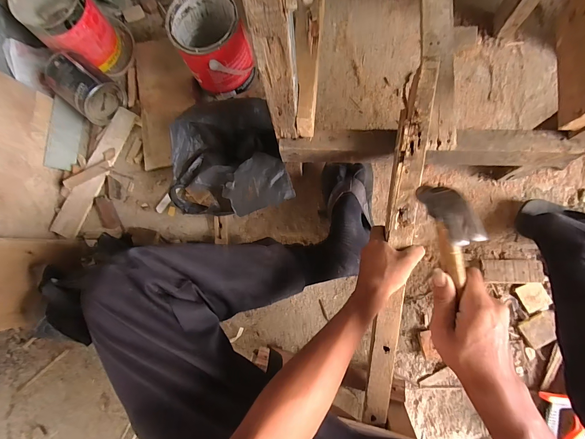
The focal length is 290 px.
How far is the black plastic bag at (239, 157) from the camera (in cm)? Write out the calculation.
Endpoints: (169, 192), (295, 192)
True size ~ 27.8 cm
Size in the image = 295 - 169 = 126 px
Depth = focal length * true size / size in the image = 290 * 27.8 / 126 = 64.0 cm
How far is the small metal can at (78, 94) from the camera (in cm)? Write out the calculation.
Endpoints: (47, 60), (115, 112)
True size ~ 20.7 cm
Size in the image = sqrt((115 - 47)**2 + (112 - 60)**2) = 86 px
Depth = focal length * true size / size in the image = 290 * 20.7 / 86 = 69.8 cm
